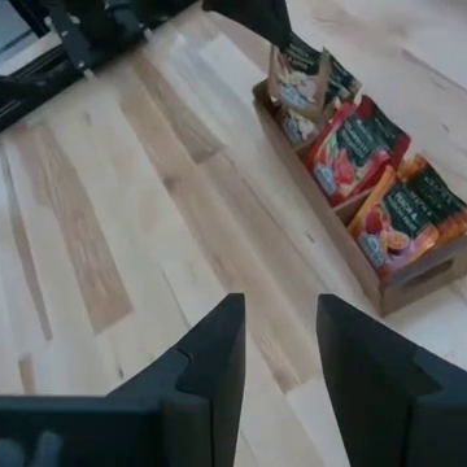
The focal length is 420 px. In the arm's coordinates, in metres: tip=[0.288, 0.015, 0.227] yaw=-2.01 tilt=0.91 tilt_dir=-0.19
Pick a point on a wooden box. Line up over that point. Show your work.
Wooden box: at (443, 265)
Where the gripper would land: (355, 416)
Error right in the picture ≈ 0.075 m
Error up in the picture ≈ 0.088 m
Picture right, in the arm's axes = (cos(yaw), sin(yaw)) = (cos(-2.01), sin(-2.01)) = (-0.425, -0.905)
Picture up, in the arm's axes = (-sin(yaw), cos(yaw)) = (0.905, -0.425)
Move = error right * picture right + error up * picture up = 0.075 * (-0.425, -0.905) + 0.088 * (0.905, -0.425) = (0.048, -0.105) m
Goal = tip + move = (0.288, 0.015) + (0.048, -0.105) = (0.336, -0.090) m
Length of the move = sqrt(0.048^2 + (-0.105)^2) = 0.115 m
Already lined up (within 0.02 m)? 0.115 >= 0.02, so no
